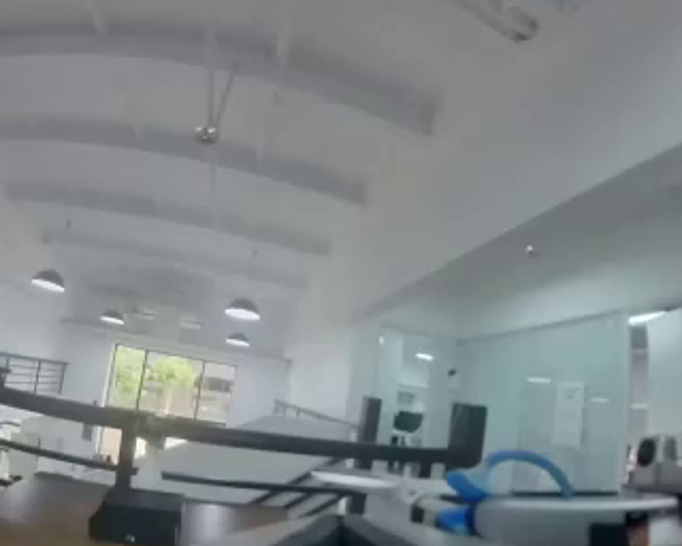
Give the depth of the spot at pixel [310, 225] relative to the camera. 508 cm
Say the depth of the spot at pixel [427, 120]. 285 cm
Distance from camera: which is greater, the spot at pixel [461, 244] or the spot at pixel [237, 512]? the spot at pixel [461, 244]
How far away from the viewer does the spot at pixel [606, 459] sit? 212 cm
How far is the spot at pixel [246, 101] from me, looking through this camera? 304 cm
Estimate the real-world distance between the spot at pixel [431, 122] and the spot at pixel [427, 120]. 5 cm
